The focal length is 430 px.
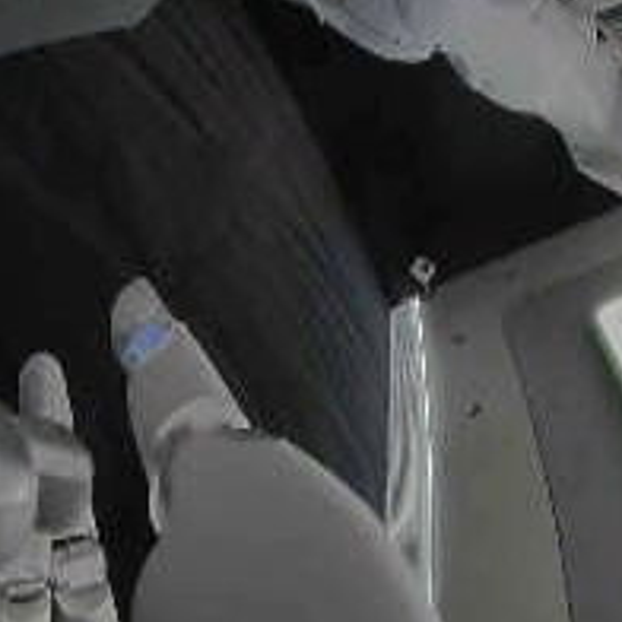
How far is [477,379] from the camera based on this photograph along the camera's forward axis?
7.888 feet

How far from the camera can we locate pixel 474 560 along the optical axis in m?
1.598

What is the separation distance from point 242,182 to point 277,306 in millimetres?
400

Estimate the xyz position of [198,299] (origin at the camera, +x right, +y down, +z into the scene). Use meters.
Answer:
(-0.270, -0.026, 1.040)

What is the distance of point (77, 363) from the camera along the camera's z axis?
0.634 meters

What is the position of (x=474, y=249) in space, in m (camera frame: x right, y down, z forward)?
(1.204, -0.399, 3.240)

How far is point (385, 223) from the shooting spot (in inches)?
132.69

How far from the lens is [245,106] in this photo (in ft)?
6.517

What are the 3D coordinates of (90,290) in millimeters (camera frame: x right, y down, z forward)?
(-396, -46, 726)

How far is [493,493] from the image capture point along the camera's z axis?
5.940ft

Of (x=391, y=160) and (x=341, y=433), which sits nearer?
(x=341, y=433)

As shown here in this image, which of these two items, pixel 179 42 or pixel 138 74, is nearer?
pixel 138 74

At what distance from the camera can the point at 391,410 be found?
242.2 cm

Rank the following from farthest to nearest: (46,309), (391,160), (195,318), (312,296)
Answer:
(391,160) > (312,296) > (195,318) > (46,309)

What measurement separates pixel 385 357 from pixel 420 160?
1.212 m

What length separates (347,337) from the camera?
2.064 m

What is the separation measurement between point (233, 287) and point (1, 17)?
90.6cm

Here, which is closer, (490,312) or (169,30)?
(169,30)

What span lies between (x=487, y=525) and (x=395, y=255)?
1986 mm

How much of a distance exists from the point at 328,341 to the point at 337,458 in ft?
1.396

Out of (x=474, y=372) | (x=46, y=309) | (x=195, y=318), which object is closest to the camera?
(x=46, y=309)

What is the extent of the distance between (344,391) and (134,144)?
1.113m

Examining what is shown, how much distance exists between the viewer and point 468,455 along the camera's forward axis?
2031 millimetres
